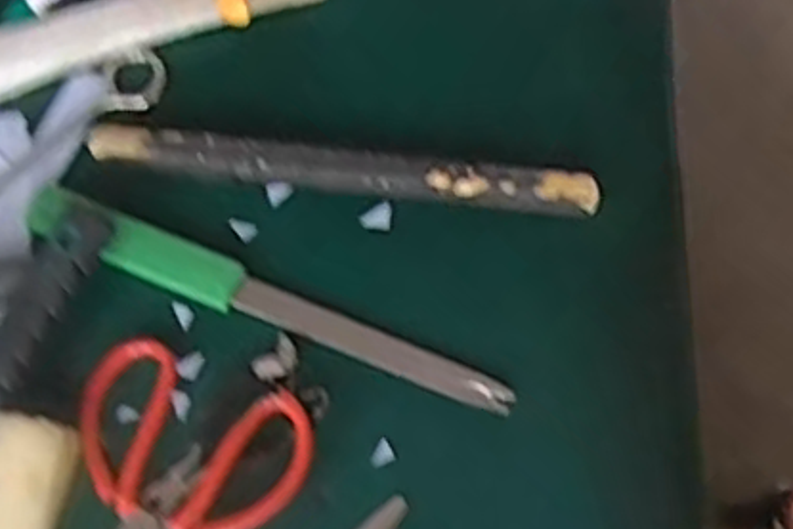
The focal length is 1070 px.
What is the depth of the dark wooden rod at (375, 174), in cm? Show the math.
Opposite edges: (87, 145), (601, 196)
Real span across the view ≈ 27.7 cm
Span in the image = √((601 − 87)² + (196 − 145)²) = 517 px
Distance from the camera = focal length × real span / span in the image = 1070 × 27.7 / 517 = 57.3 cm
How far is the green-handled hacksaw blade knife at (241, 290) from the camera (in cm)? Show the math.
Opposite edges: (32, 206), (511, 411)
Real span across the view ≈ 27.1 cm
Span in the image = √((511 − 32)² + (411 − 206)²) = 521 px
Distance from the camera = focal length × real span / span in the image = 1070 × 27.1 / 521 = 55.7 cm
